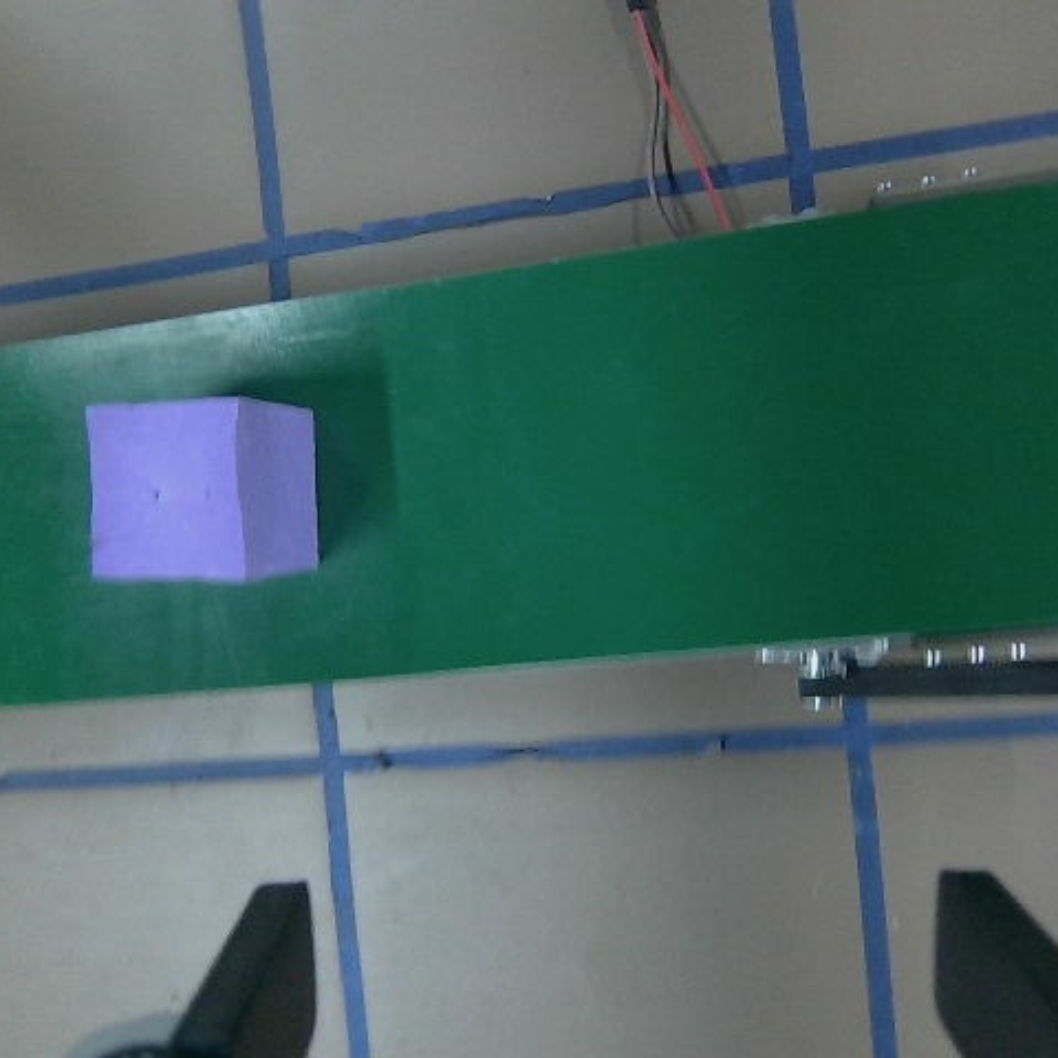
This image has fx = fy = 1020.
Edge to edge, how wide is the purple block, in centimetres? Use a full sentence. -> The purple block has a width of 8.0 cm.
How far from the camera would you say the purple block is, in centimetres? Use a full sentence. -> Judging by eye, the purple block is 36.8 cm from the camera.
